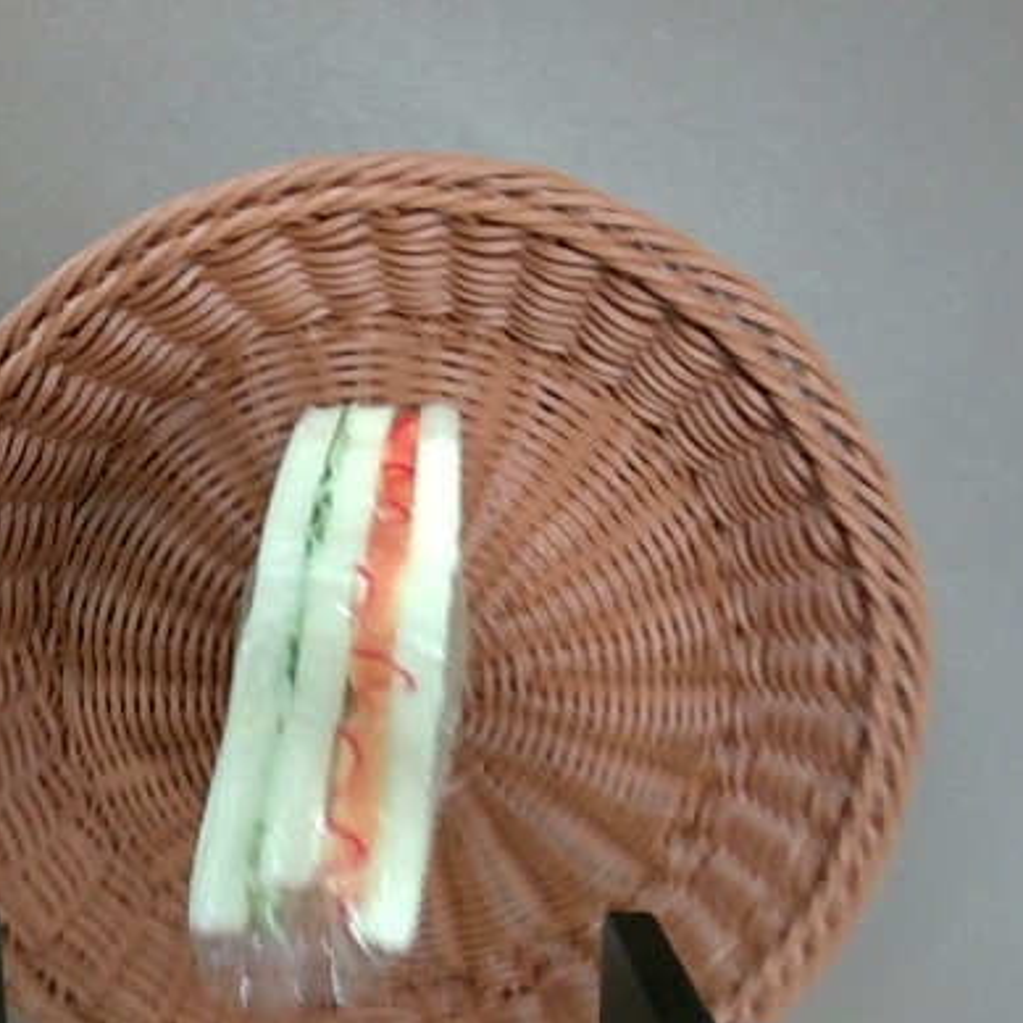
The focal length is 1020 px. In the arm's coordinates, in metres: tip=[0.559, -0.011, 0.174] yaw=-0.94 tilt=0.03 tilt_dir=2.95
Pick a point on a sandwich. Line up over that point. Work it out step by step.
Sandwich: pixel (335, 679)
Spot straight below the gripper: (335, 782)
Error right in the image ~ -0.001 m
Error up in the image ~ 0.019 m
Image right, in the arm's axes = (cos(yaw), sin(yaw)) = (cos(-0.94), sin(-0.94)) = (0.590, -0.808)
Image up, in the arm's axes = (-sin(yaw), cos(yaw)) = (0.808, 0.590)
Move = error right * image right + error up * image up = -0.001 * (0.590, -0.808) + 0.019 * (0.808, 0.590) = (0.015, 0.012) m
Target = tip + move = (0.559, -0.011) + (0.015, 0.012) = (0.574, 0.001) m
Distance to move = sqrt(0.015**2 + 0.012**2) = 0.019 m
Lined up before the move (within 0.02 m)? 0.019 < 0.02, so yes
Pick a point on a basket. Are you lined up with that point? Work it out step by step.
Basket: pixel (692, 616)
Spot straight below the gripper: (335, 782)
Error right in the image ~ 0.105 m
Error up in the image ~ 0.018 m
Image right, in the arm's axes = (cos(yaw), sin(yaw)) = (cos(-0.94), sin(-0.94)) = (0.590, -0.808)
Image up, in the arm's axes = (-sin(yaw), cos(yaw)) = (0.808, 0.590)
Move = error right * image right + error up * image up = 0.105 * (0.590, -0.808) + 0.018 * (0.808, 0.590) = (0.076, -0.074) m
Target = tip + move = (0.559, -0.011) + (0.076, -0.074) = (0.635, -0.085) m
Distance to move = sqrt(0.076**2 + (-0.074)**2) = 0.106 m
Lined up (within 0.02 m)? 0.106 >= 0.02, so no
